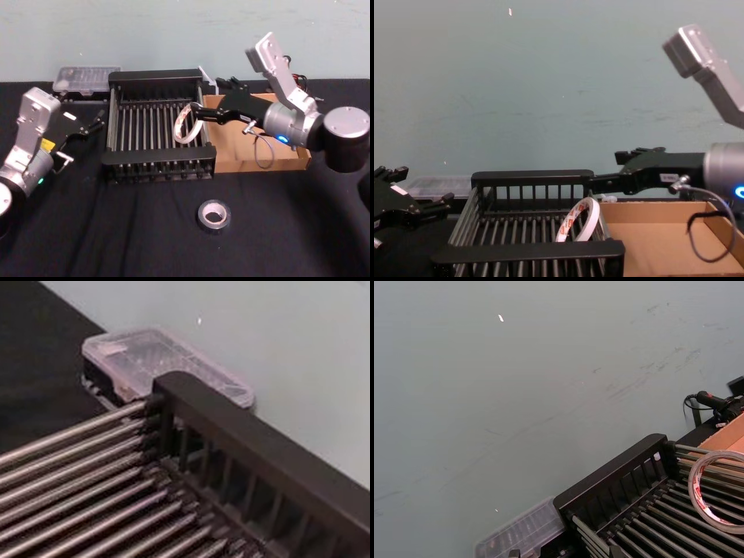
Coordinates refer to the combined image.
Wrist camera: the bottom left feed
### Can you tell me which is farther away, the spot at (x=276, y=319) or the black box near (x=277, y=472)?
The spot at (x=276, y=319), I'd say.

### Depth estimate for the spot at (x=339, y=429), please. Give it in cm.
Somewhere near 41.7 centimeters.

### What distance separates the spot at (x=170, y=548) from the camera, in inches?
Close to 14.3 inches.

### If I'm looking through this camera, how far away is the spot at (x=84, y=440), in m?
About 0.375 meters.

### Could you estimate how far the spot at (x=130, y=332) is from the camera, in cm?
Its depth is about 54.1 centimeters.

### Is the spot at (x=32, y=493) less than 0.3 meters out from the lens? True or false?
False

